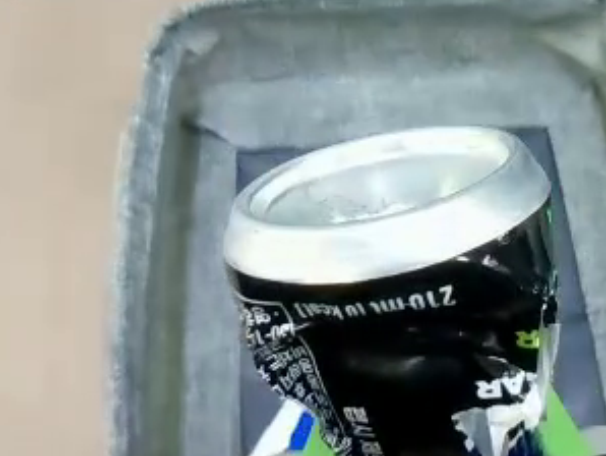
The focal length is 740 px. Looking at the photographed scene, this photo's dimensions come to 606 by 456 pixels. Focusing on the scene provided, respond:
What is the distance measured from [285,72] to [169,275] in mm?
122

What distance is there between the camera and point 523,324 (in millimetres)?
106

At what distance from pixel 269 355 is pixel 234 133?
26.6 centimetres

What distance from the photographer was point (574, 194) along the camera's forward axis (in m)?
0.34

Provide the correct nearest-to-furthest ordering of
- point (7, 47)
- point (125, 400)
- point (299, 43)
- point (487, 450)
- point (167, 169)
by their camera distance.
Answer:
point (487, 450), point (125, 400), point (167, 169), point (299, 43), point (7, 47)

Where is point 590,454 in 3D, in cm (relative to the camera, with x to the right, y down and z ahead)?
(4.5, 3.7, 10.8)

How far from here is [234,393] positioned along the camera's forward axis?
0.32m

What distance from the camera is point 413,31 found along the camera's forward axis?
1.147 feet

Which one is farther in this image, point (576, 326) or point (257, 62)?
point (257, 62)

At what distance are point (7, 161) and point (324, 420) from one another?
0.34 meters

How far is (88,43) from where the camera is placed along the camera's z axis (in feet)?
1.44

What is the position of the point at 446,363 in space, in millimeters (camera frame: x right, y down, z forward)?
(21, 20, 107)

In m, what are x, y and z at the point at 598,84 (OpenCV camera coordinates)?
(0.148, -0.073, 0.347)

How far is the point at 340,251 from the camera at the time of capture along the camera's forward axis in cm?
10.5

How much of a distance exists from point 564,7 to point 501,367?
276mm

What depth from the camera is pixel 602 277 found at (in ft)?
1.06

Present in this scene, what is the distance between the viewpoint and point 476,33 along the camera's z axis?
0.35 m

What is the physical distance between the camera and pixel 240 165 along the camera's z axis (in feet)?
1.21

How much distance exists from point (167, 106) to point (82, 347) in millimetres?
125

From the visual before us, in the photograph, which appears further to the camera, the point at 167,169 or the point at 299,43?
the point at 299,43

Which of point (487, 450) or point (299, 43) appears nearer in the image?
point (487, 450)

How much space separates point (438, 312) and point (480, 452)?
26 millimetres

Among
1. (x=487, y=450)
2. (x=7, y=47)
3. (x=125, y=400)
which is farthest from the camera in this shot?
(x=7, y=47)
